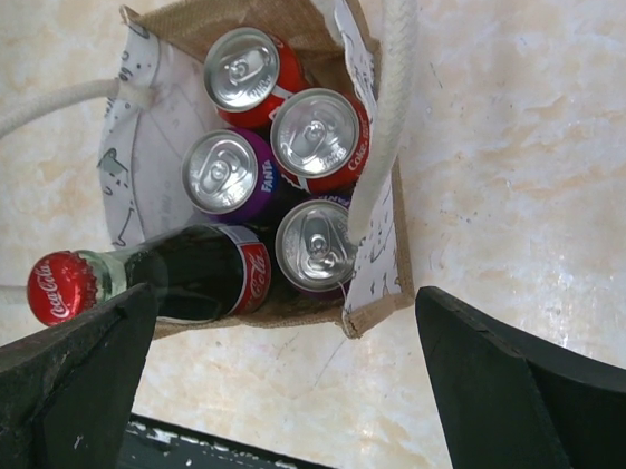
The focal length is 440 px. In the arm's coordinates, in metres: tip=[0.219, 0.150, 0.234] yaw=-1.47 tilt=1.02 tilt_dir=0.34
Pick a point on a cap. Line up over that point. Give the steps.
Cap: at (60, 282)
Going straight down, the gripper lands at: (388, 288)
Offset right in the image ≈ -0.077 m
Offset up in the image ≈ 0.004 m
Image right, in the arm's axes = (cos(yaw), sin(yaw)) = (cos(-1.47), sin(-1.47)) = (0.101, -0.995)
Image up, in the arm's axes = (-sin(yaw), cos(yaw)) = (0.995, 0.101)
Move = offset right · image right + offset up · image up = -0.077 · (0.101, -0.995) + 0.004 · (0.995, 0.101) = (-0.004, 0.077) m
Goal = tip + move = (0.219, 0.150) + (-0.004, 0.077) = (0.215, 0.227) m
Length of the move = √((-0.004)² + 0.077²) = 0.077 m
Already lined up (within 0.02 m)? 0.077 ≥ 0.02, so no
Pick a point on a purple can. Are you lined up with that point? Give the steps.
Purple can: at (234, 183)
Going straight down, the gripper lands at: (388, 288)
Offset right in the image ≈ -0.076 m
Offset up in the image ≈ 0.067 m
Image right, in the arm's axes = (cos(yaw), sin(yaw)) = (cos(-1.47), sin(-1.47)) = (0.101, -0.995)
Image up, in the arm's axes = (-sin(yaw), cos(yaw)) = (0.995, 0.101)
Move = offset right · image right + offset up · image up = -0.076 · (0.101, -0.995) + 0.067 · (0.995, 0.101) = (0.059, 0.082) m
Goal = tip + move = (0.219, 0.150) + (0.059, 0.082) = (0.278, 0.232) m
Length of the move = √(0.059² + 0.082²) = 0.101 m
Lined up (within 0.02 m)? 0.101 ≥ 0.02, so no
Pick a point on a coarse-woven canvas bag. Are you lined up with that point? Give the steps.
Coarse-woven canvas bag: at (160, 109)
Going straight down, the gripper lands at: (388, 288)
Offset right in the image ≈ -0.138 m
Offset up in the image ≈ 0.126 m
Image right, in the arm's axes = (cos(yaw), sin(yaw)) = (cos(-1.47), sin(-1.47)) = (0.101, -0.995)
Image up, in the arm's axes = (-sin(yaw), cos(yaw)) = (0.995, 0.101)
Move = offset right · image right + offset up · image up = -0.138 · (0.101, -0.995) + 0.126 · (0.995, 0.101) = (0.111, 0.150) m
Goal = tip + move = (0.219, 0.150) + (0.111, 0.150) = (0.330, 0.300) m
Length of the move = √(0.111² + 0.150²) = 0.187 m
Lined up (within 0.02 m)? 0.187 ≥ 0.02, so no
